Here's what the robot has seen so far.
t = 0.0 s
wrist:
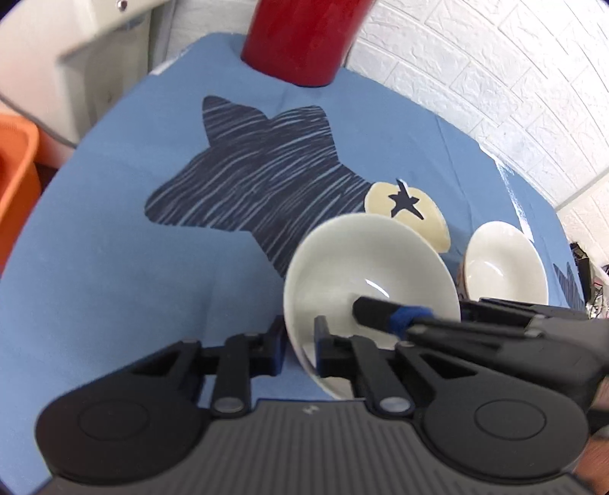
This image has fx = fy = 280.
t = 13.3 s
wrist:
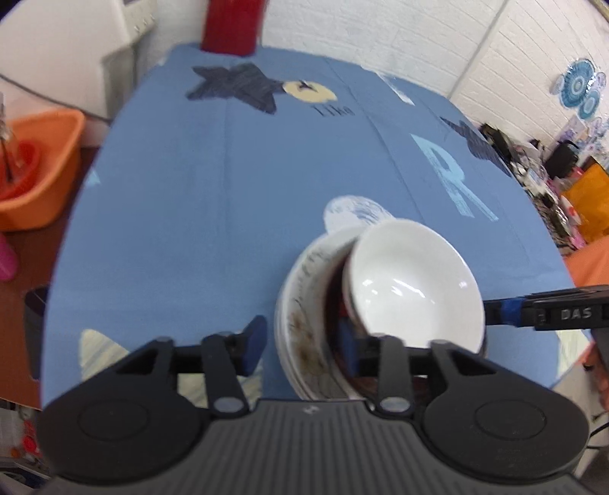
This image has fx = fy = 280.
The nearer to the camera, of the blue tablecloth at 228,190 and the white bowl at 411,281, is the white bowl.
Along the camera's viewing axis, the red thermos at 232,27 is 0.459m out.
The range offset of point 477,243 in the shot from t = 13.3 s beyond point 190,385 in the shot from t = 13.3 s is 0.202m.
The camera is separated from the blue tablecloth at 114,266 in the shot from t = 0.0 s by 0.151m.
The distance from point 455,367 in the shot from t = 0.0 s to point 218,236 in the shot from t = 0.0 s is 0.165m.
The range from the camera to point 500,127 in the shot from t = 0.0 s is 0.431m.
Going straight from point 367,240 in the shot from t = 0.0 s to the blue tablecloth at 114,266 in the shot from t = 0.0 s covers 0.164m.
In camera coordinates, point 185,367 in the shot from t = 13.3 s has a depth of 0.087m.
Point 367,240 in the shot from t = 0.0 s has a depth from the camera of 0.173m.
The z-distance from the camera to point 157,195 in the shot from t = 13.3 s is 0.261m.
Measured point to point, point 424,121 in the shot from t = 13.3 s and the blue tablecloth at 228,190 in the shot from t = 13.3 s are 0.513m apart.
